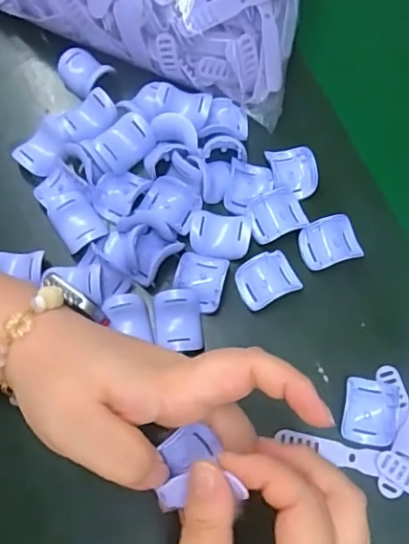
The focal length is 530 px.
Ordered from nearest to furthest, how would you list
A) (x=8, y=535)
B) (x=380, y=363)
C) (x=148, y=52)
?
1. (x=8, y=535)
2. (x=380, y=363)
3. (x=148, y=52)

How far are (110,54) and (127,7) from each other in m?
0.044

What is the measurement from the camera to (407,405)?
0.323 meters

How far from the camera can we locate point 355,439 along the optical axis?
1.048ft

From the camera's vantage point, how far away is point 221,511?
214 millimetres

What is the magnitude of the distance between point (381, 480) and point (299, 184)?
196 mm

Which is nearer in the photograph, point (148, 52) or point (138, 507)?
point (138, 507)

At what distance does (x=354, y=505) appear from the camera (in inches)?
8.98

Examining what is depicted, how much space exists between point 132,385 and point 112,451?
0.091 feet

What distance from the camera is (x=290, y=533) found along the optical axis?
0.205 metres

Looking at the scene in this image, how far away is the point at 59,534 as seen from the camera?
0.306m

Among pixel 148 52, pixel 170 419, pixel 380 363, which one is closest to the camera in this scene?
pixel 170 419

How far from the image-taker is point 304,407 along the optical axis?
22.5cm

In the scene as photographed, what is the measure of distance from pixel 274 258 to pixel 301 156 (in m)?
0.079

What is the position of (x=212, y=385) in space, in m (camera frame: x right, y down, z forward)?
(0.003, 0.049, 0.226)

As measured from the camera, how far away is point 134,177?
37.6cm

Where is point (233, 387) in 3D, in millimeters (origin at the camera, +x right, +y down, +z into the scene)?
(12, 50, 228)

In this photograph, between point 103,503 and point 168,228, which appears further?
point 168,228

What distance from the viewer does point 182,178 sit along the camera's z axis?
1.147ft

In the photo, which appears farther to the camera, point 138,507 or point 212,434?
point 138,507

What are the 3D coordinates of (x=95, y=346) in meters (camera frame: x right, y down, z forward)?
(-0.050, 0.035, 0.245)

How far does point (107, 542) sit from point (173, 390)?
141 millimetres

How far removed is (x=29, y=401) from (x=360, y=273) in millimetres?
238
